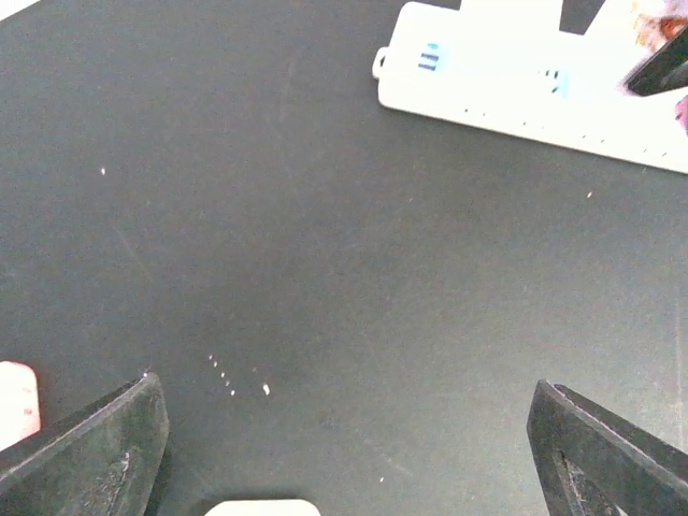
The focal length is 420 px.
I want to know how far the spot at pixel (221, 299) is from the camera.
277 mm
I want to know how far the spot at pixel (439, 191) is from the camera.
299 mm
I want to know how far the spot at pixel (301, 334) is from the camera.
268 mm
